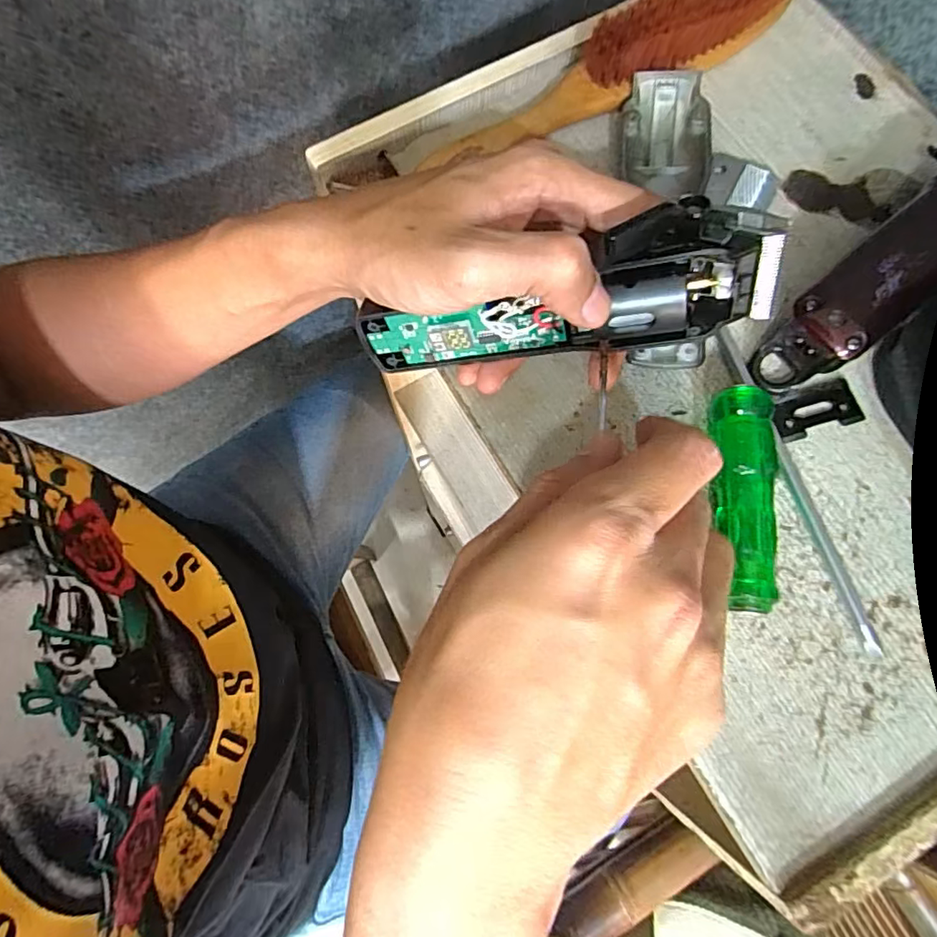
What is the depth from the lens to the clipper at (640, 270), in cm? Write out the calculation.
Opposite edges: (358, 333), (786, 237)
Real size across the line of sight ~ 18.0 cm
Size in pixels = sqrt((786 - 358)**2 + (333 - 237)**2) = 439 px
Focal length ~ 560 px
Depth = focal length * real size / size in pixels = 560 * 18.0 / 439 = 23.0 cm
